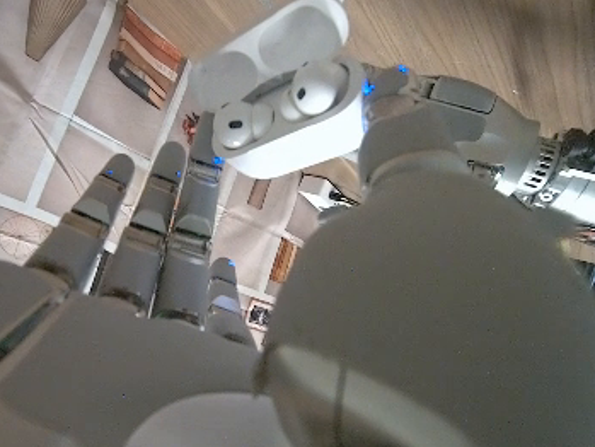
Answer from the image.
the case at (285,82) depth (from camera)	14.1 cm
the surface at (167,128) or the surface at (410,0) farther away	the surface at (167,128)
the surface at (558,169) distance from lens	32.6 cm
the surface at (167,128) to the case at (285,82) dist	60.1 cm
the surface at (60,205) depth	56.9 cm
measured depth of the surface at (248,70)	14.2 cm
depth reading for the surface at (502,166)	33.6 cm
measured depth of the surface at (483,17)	39.2 cm
